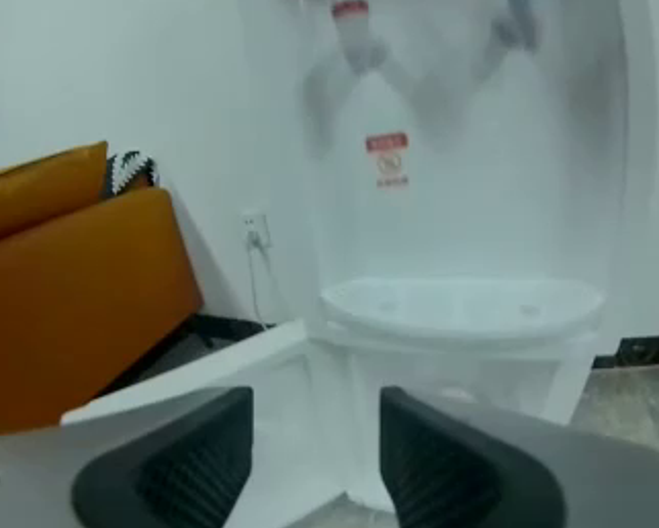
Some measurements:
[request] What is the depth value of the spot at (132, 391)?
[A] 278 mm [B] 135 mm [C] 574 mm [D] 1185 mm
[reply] [A] 278 mm
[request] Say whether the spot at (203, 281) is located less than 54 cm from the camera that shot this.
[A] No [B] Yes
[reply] [A] No
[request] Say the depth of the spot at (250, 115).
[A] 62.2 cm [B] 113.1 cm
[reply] [A] 62.2 cm
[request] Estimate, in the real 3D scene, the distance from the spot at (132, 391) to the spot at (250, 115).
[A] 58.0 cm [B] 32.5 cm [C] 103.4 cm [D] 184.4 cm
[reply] [A] 58.0 cm
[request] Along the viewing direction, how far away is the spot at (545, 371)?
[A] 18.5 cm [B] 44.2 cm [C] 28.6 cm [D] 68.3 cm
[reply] [C] 28.6 cm
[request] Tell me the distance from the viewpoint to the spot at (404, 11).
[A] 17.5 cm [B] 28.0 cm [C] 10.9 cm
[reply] [A] 17.5 cm
